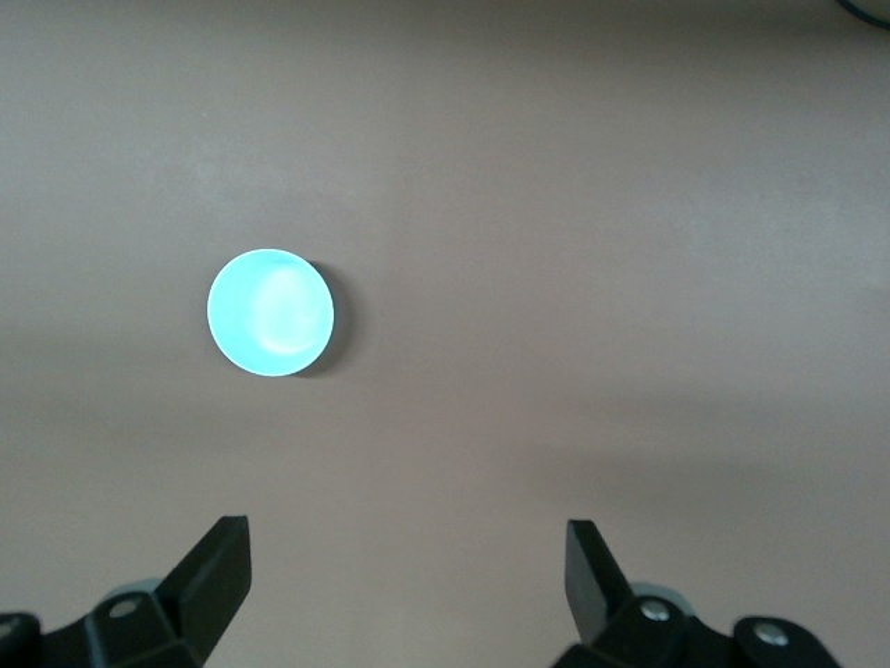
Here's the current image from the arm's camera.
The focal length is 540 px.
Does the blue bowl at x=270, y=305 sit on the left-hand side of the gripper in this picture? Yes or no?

yes

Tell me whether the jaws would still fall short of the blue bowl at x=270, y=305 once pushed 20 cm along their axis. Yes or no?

yes

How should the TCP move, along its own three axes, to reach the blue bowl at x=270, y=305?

left by 16.3 cm, then up by 4.7 cm, then forward by 38.3 cm

